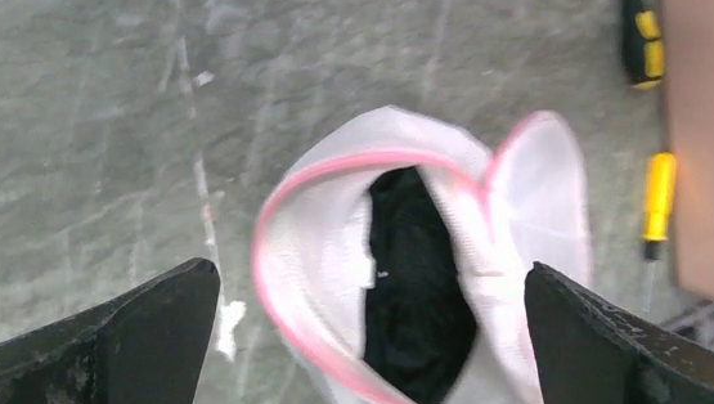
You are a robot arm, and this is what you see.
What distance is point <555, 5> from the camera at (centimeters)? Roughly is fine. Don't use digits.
Forty-three centimetres.
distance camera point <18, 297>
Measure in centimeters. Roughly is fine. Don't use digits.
Twenty-six centimetres.
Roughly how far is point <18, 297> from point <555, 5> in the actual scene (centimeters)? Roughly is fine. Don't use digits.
Forty centimetres.
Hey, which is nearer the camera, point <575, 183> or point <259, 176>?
Point <259, 176>.
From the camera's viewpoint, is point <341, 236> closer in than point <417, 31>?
Yes.
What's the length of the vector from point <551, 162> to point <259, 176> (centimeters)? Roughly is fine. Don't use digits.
Twenty-three centimetres.
